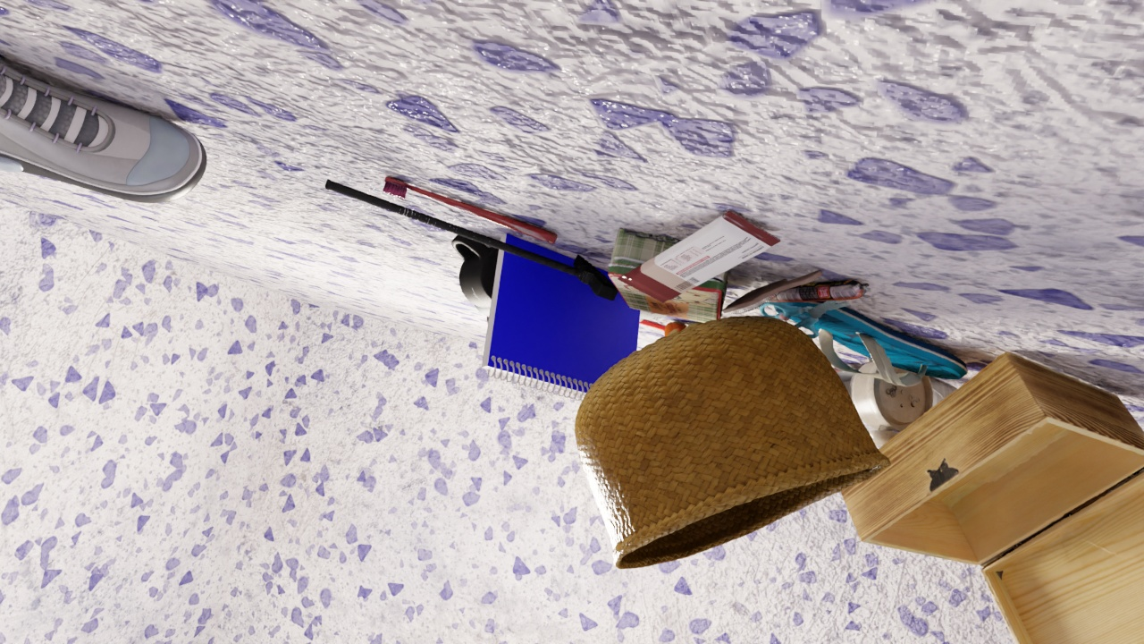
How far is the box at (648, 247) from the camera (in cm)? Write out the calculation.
Edge pixels: (609, 263), (726, 288)
Actual size across the view ≈ 12.8 cm
Size in the image = √((726 - 609)² + (288 - 263)²) = 120 px
Focal length ≈ 820 px
Distance = focal length × actual size / size in the image = 820 × 12.8 / 120 = 87.5 cm
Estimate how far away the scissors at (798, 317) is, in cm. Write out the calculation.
Edge pixels: (758, 308), (848, 305)
Actual size across the view ≈ 9.5 cm
Size in the image = √((848 - 758)² + (308 - 305)²) = 90 px
Distance = focal length × actual size / size in the image = 820 × 9.5 / 90 = 86.6 cm
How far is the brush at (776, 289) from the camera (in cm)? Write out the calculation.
Edge pixels: (723, 312), (821, 269)
Actual size across the view ≈ 10.6 cm
Size in the image = √((821 - 723)² + (312 - 269)²) = 107 px
Distance = focal length × actual size / size in the image = 820 × 10.6 / 107 = 81.2 cm
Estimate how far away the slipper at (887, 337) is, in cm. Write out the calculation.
Edge pixels: (776, 303), (960, 379)
Actual size across the view ≈ 23.5 cm
Size in the image = √((960 - 776)² + (379 - 303)²) = 199 px
Distance = focal length × actual size / size in the image = 820 × 23.5 / 199 = 96.8 cm
